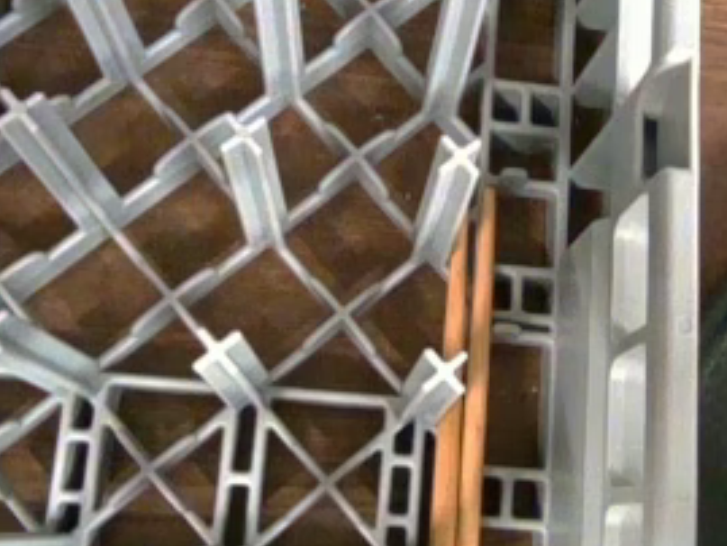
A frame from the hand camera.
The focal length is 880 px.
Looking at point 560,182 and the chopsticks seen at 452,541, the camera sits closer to the chopsticks seen at 452,541.
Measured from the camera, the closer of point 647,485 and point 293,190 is point 647,485.
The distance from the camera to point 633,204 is 9.2 inches.
